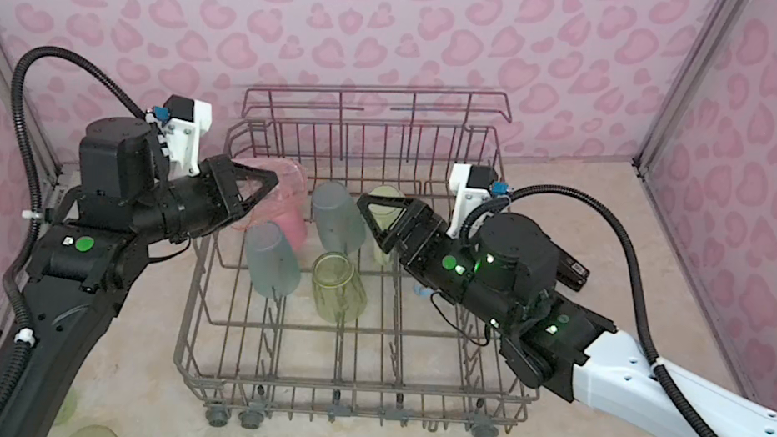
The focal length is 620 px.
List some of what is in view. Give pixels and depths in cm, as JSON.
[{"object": "green transparent glass cup", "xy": [340, 298], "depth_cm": 99.5}, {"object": "teal textured plastic cup", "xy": [340, 225], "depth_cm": 101.1}]
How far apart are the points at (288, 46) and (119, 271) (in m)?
0.648
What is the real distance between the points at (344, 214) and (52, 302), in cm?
55.1
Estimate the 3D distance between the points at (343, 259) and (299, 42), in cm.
39.2
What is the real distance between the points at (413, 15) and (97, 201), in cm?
67.3
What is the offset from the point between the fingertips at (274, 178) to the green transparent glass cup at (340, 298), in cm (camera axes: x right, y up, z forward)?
8.6, -17.3, 27.6
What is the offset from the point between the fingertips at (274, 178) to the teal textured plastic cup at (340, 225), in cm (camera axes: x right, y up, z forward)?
8.7, -5.7, 29.3
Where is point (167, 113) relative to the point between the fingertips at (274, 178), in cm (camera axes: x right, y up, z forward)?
-10.9, 6.6, -5.9
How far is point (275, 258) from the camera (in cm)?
93.9
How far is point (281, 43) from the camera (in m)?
1.062
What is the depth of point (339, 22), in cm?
103.6
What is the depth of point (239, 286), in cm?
101.6
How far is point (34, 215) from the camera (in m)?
0.587
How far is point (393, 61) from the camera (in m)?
1.092
